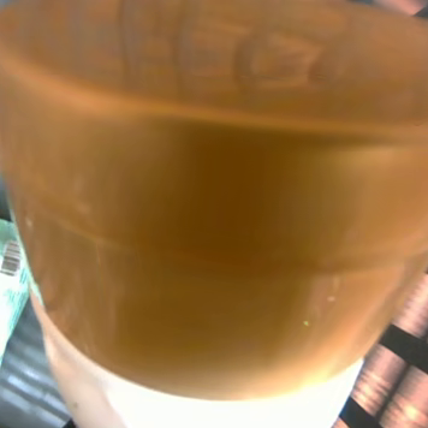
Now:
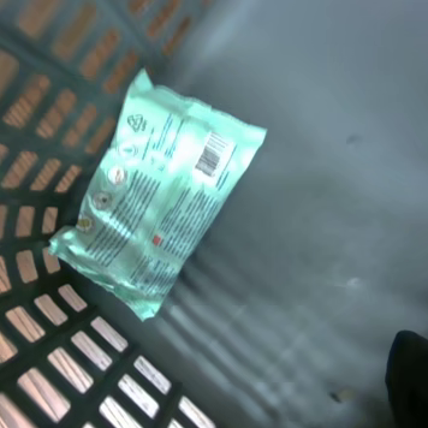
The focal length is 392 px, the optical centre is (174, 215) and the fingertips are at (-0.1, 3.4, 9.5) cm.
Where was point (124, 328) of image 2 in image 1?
out of view
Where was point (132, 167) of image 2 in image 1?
out of view
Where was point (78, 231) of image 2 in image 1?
out of view
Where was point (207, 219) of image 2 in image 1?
[18, 308]
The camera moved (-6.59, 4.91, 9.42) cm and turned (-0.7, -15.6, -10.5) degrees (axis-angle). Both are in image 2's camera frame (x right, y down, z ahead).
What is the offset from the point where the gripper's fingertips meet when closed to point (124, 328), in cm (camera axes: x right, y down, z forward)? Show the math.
In image 1: out of view, so can't triangulate
Depth ≈ 25.4 cm
Right of the camera = (x - centre x) · depth / focal length = (124 - 174) · 25.4 / 392 = -3.2 cm
Down from the camera = (y - centre y) · depth / focal length = (328 - 215) · 25.4 / 392 = 7.3 cm
From the fingertips = (right, down, depth) - fingertips = (-3.2, 7.3, 25.4) - (-0.1, 3.4, 9.5) = (-3.1, 3.9, 15.9) cm
Between the fingers? no
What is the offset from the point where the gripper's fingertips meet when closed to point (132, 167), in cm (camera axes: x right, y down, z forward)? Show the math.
In image 1: out of view, so can't triangulate
Depth ≈ 23.3 cm
Right of the camera = (x - centre x) · depth / focal length = (132 - 174) · 23.3 / 392 = -2.5 cm
Down from the camera = (y - centre y) · depth / focal length = (167 - 215) · 23.3 / 392 = -2.9 cm
From the fingertips = (right, down, depth) - fingertips = (-2.5, -2.9, 23.3) - (-0.1, 3.4, 9.5) = (-2.4, -6.3, 13.8) cm
Between the fingers? no
